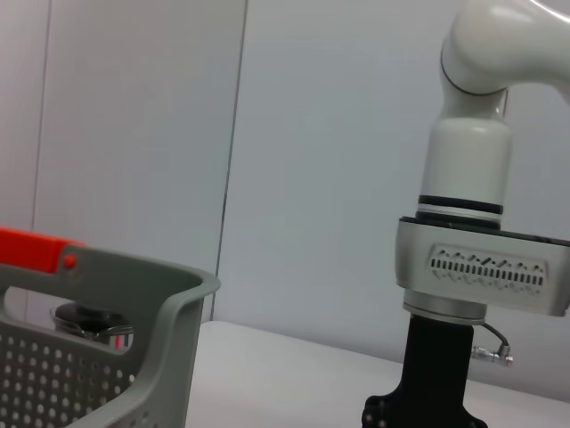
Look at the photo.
Q: camera to the surface at (x=79, y=194) distance pls
A: 54.9 centimeters.
Q: What's the front-to-back distance from the surface at (x=523, y=301) to the surface at (x=329, y=15), relative to the camera?
A: 41.7 centimeters.
Q: Report the point-to-point distance between the surface at (x=523, y=301) and the surface at (x=106, y=201).
A: 42.1 centimeters.
